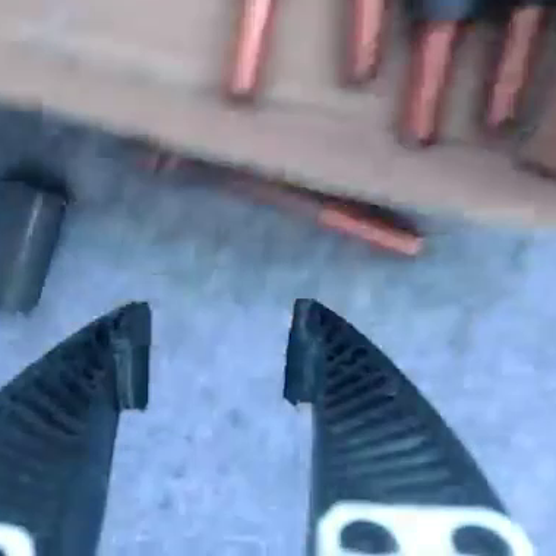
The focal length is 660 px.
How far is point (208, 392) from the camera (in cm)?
18.2
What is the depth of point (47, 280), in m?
0.18
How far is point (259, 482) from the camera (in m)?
0.19
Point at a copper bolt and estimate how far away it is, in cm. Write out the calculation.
Pixel: (514, 69)
Edges: (497, 127), (531, 6)
Span in the image = √((531 − 497)² + (127 − 6)²) = 126 px
Real span ≈ 2.8 cm
Distance = focal length × real span / span in the image = 660 × 2.8 / 126 = 14.7 cm
